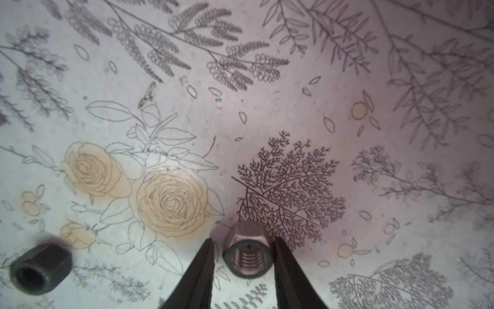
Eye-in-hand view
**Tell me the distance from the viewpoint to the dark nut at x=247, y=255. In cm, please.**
9.5

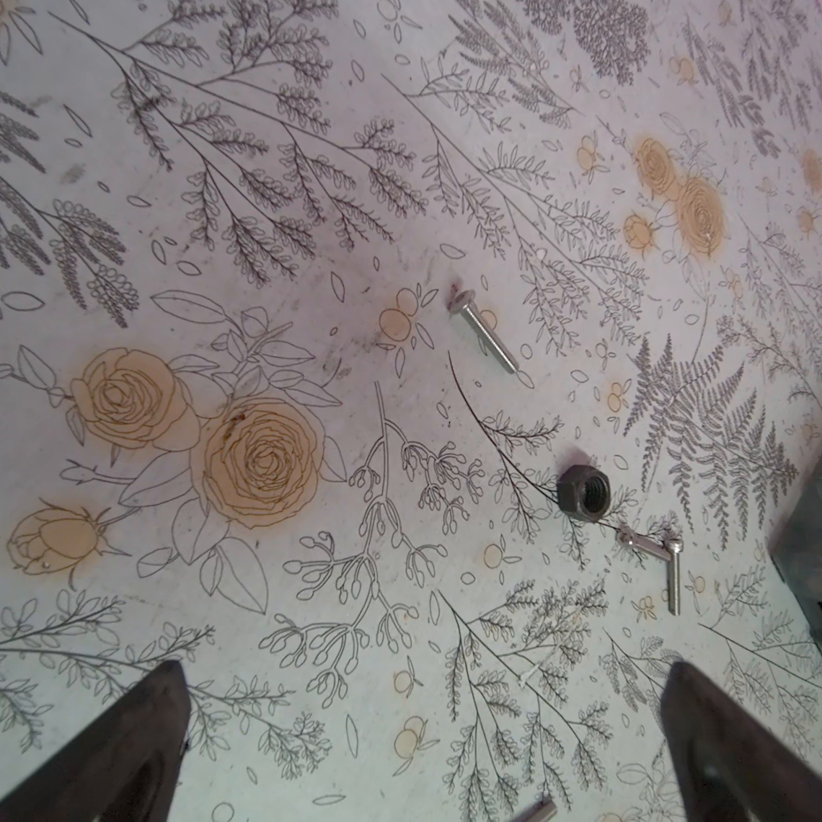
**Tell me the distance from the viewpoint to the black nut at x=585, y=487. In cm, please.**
21.4

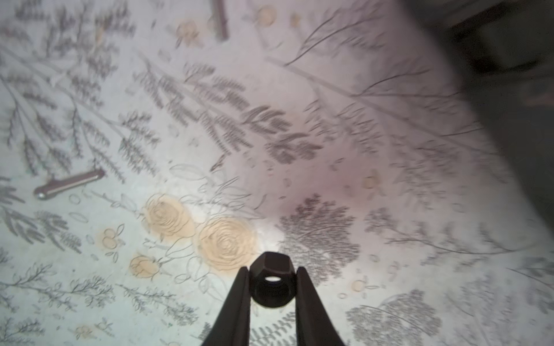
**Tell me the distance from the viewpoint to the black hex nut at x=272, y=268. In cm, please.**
8.3

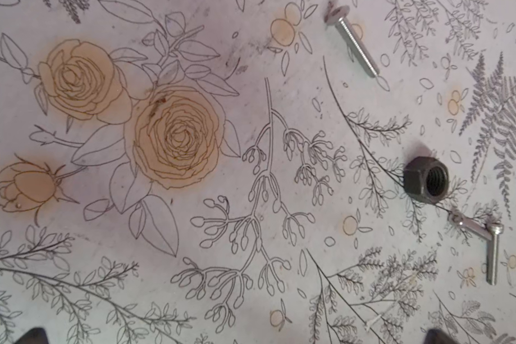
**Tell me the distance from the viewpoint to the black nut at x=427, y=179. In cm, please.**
20.3

